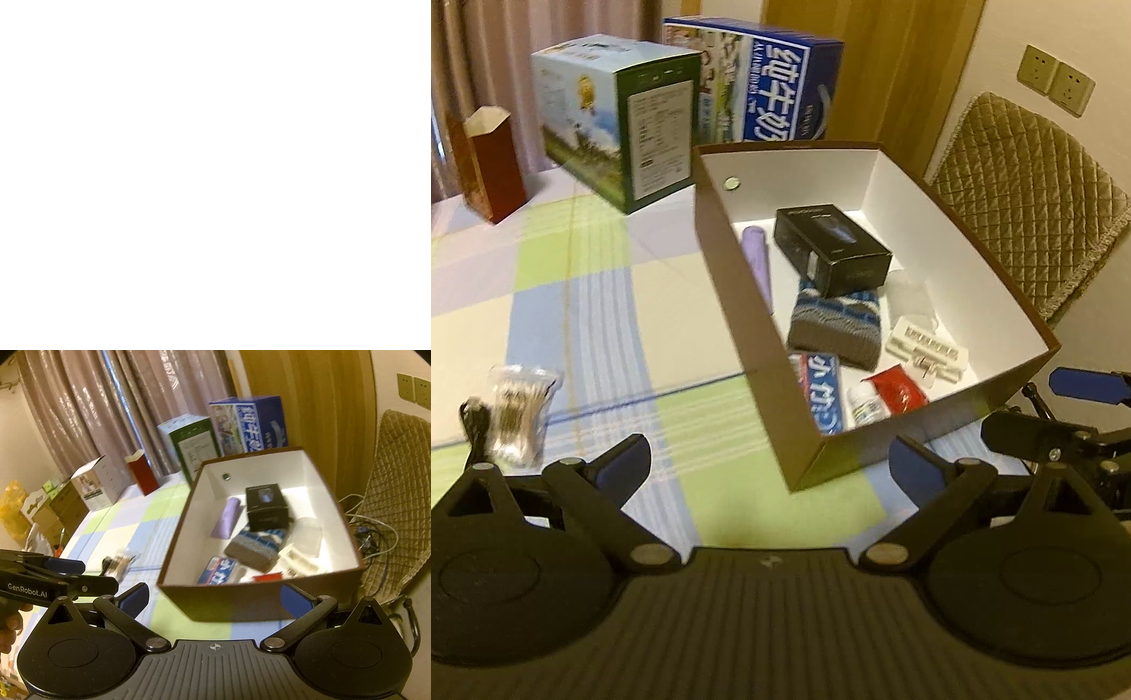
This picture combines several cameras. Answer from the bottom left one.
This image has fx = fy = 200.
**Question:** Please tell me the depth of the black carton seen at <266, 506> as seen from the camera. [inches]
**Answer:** Maybe 14.1 inches.

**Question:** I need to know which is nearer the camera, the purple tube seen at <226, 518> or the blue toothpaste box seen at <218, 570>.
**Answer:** That's the blue toothpaste box.

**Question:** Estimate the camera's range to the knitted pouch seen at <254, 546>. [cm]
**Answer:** I'd estimate 35.6 centimeters.

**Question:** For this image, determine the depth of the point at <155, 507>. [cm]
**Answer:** 61.5 centimeters.

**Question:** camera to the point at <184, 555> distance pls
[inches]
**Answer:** It's roughly 12.5 inches from the lens.

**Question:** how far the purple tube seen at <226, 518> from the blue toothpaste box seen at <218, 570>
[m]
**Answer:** Straight line: 0.149 meters.

